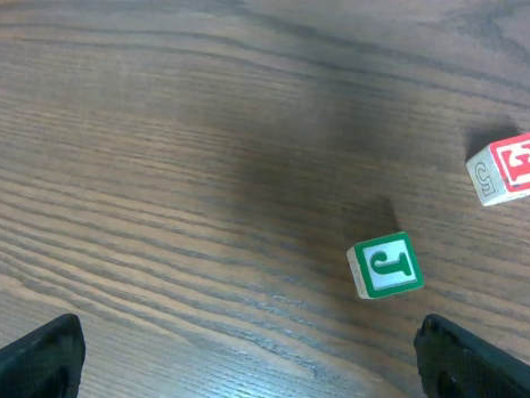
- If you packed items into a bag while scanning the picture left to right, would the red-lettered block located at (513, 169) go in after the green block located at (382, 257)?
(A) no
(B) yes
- (B)
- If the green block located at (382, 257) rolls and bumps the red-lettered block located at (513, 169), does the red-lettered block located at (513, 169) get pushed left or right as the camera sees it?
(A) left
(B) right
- (B)
